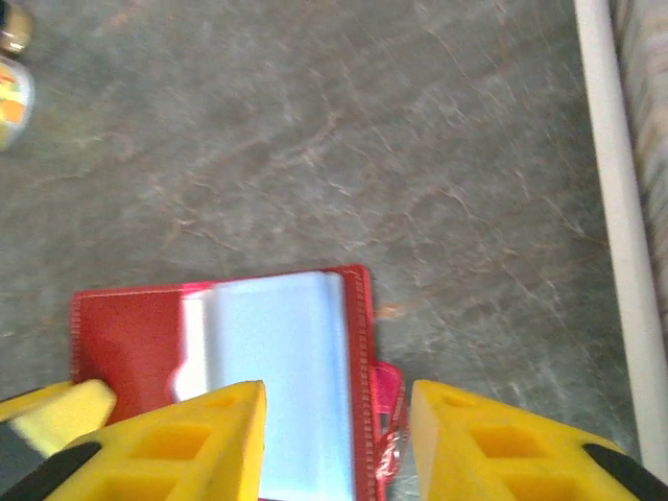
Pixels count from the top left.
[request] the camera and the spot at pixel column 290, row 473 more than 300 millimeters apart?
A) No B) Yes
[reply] A) No
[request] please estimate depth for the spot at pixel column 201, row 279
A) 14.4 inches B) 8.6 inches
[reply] B) 8.6 inches
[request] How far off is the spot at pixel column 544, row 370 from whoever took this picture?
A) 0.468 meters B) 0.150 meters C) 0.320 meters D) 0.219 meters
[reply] B) 0.150 meters
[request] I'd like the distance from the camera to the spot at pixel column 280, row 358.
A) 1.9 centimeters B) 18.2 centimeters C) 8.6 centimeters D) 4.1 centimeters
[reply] B) 18.2 centimeters
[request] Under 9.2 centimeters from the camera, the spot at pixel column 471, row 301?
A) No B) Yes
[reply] A) No
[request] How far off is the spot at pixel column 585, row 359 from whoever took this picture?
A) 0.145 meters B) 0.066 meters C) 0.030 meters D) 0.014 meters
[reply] A) 0.145 meters
